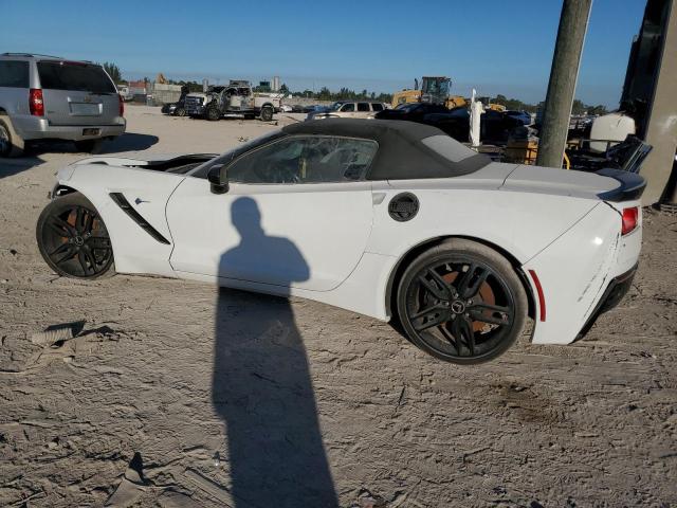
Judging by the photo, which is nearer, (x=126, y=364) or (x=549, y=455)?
(x=549, y=455)

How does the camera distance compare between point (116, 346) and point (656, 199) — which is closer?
point (116, 346)

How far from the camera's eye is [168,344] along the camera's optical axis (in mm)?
3141

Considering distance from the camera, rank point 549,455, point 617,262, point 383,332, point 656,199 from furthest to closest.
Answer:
1. point 656,199
2. point 383,332
3. point 617,262
4. point 549,455

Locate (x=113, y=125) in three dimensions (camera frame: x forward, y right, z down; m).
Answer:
(10.67, -4.87, -2.79)

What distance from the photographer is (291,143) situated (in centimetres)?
346

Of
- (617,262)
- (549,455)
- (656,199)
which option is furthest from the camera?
(656,199)

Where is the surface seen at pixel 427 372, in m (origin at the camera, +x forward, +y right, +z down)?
(2.97, 0.54, 0.71)

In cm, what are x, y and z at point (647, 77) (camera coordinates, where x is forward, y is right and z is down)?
(1298, 815, -464)

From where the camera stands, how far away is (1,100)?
962 centimetres

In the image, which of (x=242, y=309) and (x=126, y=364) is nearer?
(x=126, y=364)

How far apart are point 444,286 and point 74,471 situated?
2.08 m

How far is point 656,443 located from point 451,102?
103ft

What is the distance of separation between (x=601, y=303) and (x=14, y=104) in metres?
10.8

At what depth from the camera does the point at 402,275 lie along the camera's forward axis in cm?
309

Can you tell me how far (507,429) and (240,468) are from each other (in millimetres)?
1316

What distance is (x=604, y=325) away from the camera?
3.67 meters

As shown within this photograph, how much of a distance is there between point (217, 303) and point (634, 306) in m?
3.34

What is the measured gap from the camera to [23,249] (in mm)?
4859

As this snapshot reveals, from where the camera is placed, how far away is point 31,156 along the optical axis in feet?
34.8

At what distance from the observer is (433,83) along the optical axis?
38.3 meters

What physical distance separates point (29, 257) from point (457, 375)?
4.06 meters

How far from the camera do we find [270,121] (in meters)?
32.1
